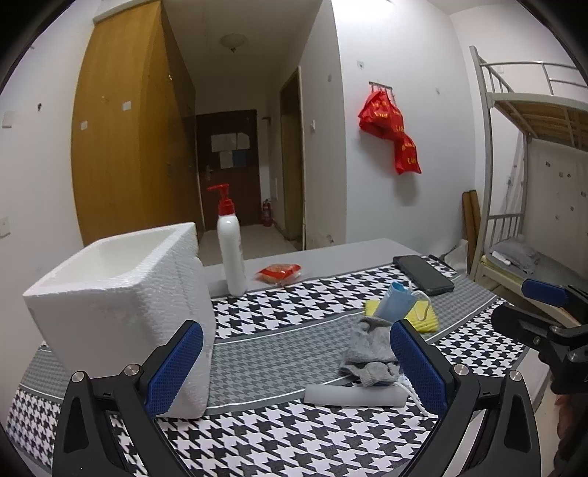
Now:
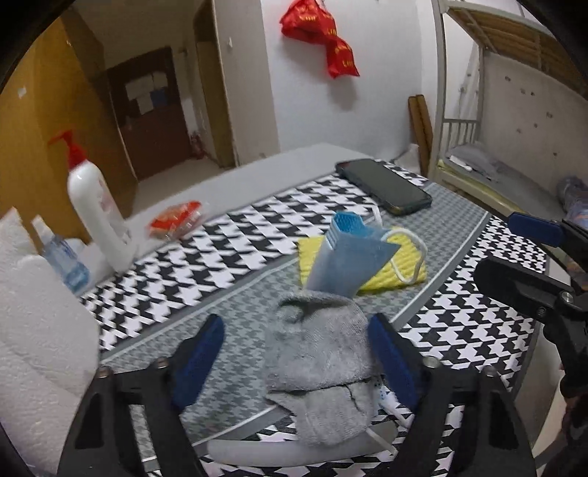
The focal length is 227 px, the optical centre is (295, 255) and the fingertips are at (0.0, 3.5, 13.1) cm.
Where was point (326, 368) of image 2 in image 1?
[378, 353]
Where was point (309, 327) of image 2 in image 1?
[371, 335]
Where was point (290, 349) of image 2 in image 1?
[362, 342]
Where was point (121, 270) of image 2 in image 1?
[235, 294]
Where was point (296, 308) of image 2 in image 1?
[367, 323]
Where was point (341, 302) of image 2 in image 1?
[388, 324]
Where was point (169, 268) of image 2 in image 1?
[277, 302]
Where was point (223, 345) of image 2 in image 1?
[316, 346]
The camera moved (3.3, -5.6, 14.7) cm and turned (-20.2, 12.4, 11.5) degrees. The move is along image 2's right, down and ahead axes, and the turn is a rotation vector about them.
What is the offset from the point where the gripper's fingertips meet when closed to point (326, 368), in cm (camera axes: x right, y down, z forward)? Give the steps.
In image 1: (378, 353)
Lens distortion: significant, but it mostly cancels in the depth
Corrected for the turn = (378, 353) rotated by (20.2, -12.4, -11.5) degrees = (330, 254)
Parallax in y = 254 - 368 = -114 px
Pixels from centre = 254 - 255 = -1 px
Depth = (focal length · move down - pixels from centre · move ahead) / parallax = (227 · (-5.6) - (-1) · 14.7) / (-114) = (-1271.2 - (-14.7)) / (-114) = -1256.5 / (-114) = 11.0 cm
Right of the camera ≈ 1.7 cm
Down from the camera ≈ 6.0 cm
Offset = (right, down, depth) - fingertips = (1.7, 6.0, 11.0) - (0.0, 3.5, 13.1) = (1.7, 2.5, -2.1) cm
Between the fingers? no
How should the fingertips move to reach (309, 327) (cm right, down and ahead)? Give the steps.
In image 1: (371, 335)
Lens distortion: too large to triangulate
Depth ≈ 12.9 cm
Right of the camera ≈ 0.8 cm
Down from the camera ≈ 4.3 cm
Offset = (right, down, depth) - fingertips = (0.8, 4.3, 12.9) - (0.0, 3.5, 13.1) = (0.8, 0.8, -0.2) cm
Between the fingers? yes
